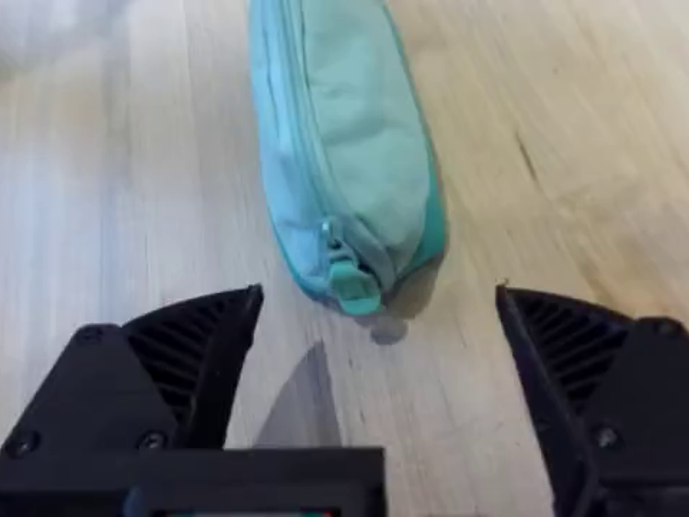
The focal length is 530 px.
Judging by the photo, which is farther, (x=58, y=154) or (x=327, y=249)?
(x=58, y=154)

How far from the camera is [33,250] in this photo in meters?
0.338

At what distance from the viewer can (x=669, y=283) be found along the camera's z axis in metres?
0.226

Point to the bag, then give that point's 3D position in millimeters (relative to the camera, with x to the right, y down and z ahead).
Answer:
(339, 129), at (-2, -51, 209)

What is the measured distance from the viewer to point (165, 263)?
0.307 m

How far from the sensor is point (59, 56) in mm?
411

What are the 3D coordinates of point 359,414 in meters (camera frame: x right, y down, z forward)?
(0.007, 0.071, 0.242)

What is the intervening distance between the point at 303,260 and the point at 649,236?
160 mm

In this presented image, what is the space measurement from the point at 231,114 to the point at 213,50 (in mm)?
62

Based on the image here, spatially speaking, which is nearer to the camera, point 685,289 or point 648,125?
point 685,289

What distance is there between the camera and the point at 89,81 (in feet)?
1.282

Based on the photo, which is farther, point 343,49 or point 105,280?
point 105,280

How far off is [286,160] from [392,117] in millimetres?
60

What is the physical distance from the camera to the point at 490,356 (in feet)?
0.772

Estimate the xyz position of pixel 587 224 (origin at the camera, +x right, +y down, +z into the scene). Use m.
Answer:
(0.117, -0.016, 0.247)

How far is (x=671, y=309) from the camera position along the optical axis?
0.727 ft

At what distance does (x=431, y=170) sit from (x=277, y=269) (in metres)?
0.098

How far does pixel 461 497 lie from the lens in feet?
0.709
